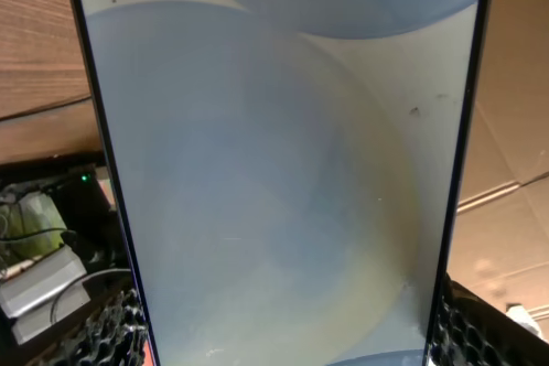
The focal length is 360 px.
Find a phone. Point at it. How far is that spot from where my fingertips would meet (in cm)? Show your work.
Where the fingertips would meet: pixel (291, 295), depth ≈ 9.5 cm
Phone: pixel (283, 77), depth ≈ 6.8 cm
Ahead = object depth − fingertip depth = 6.8 − 9.5 = -2.7 cm
Right of the fingertips ≈ -0.1 cm
Down from the fingertips ≈ -5.1 cm
Total distance = √(ahead² + right² + down²) = √((-2.7)² + (-0.1)² + (-5.1)²) = 5.8 cm
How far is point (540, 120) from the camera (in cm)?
76.1
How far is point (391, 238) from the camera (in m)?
0.079
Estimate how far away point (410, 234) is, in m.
0.079
